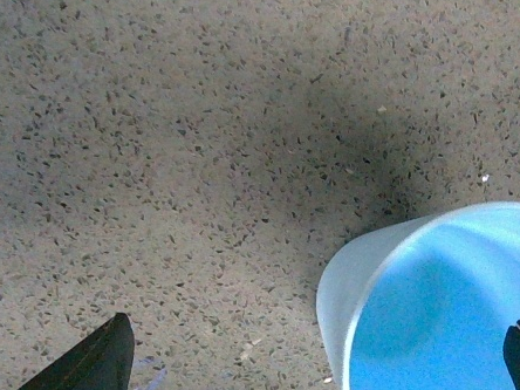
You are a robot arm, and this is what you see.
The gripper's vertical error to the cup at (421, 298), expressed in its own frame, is 4.6 cm down.
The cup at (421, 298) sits 9.9 cm from the gripper's fingertips.
